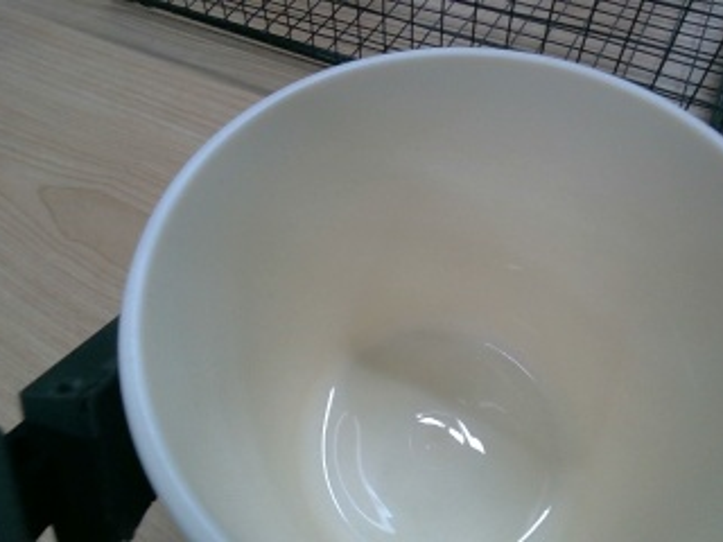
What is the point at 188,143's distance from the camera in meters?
0.213

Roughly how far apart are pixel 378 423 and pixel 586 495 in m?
0.049

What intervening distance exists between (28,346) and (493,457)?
14.6cm

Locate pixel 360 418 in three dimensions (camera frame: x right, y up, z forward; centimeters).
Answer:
(0.0, -3.7, 12.3)

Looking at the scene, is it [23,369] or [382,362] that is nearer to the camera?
[382,362]

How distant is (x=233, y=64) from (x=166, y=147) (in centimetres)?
6.2

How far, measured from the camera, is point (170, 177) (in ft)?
0.662

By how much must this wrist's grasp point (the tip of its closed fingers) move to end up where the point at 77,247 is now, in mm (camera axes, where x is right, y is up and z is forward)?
(-119, 15, 73)

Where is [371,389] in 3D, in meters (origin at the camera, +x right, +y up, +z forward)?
(0.003, -0.031, 0.128)

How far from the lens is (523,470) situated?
4.32 inches

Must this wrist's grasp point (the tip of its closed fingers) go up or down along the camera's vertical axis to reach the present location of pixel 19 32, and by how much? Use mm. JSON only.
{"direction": "up", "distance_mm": 135}

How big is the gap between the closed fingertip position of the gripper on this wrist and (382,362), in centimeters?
3.0

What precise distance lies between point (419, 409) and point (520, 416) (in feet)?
0.082

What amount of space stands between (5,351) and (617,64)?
10.24 inches

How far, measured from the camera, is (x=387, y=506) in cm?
10.8

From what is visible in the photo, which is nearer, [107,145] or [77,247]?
[77,247]

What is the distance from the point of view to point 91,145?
217mm

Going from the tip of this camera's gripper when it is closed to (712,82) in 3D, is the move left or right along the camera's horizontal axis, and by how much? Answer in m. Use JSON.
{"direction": "right", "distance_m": 0.136}

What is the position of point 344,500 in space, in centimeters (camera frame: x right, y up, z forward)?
(-0.4, -5.1, 10.9)

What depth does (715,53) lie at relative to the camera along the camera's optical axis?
0.202m

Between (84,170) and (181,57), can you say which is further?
(181,57)

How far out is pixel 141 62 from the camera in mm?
251

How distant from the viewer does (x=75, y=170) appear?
20.9cm

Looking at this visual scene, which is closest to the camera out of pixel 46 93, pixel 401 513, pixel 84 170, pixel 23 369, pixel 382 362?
pixel 401 513

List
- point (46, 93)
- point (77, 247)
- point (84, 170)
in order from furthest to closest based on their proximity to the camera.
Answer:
1. point (46, 93)
2. point (84, 170)
3. point (77, 247)

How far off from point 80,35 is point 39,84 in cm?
4.3

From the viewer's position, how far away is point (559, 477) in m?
0.106
